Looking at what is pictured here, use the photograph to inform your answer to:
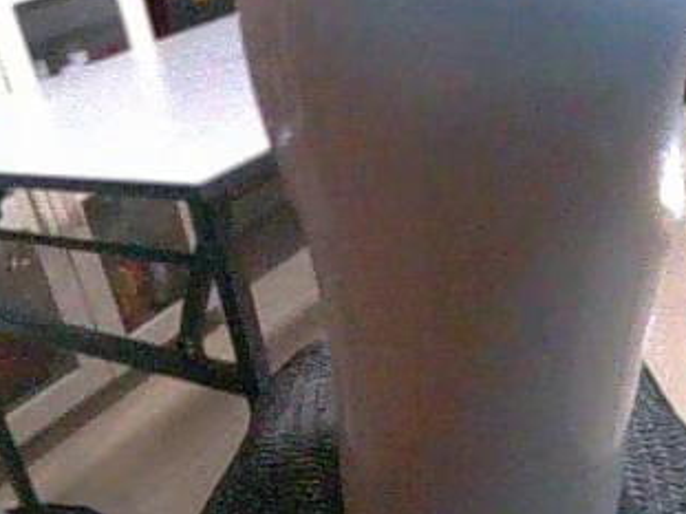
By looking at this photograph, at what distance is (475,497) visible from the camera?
55mm

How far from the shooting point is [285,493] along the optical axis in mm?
64

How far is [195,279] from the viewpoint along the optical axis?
834 mm

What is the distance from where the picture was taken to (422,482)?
5.6 cm

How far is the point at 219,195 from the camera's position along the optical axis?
73.4cm
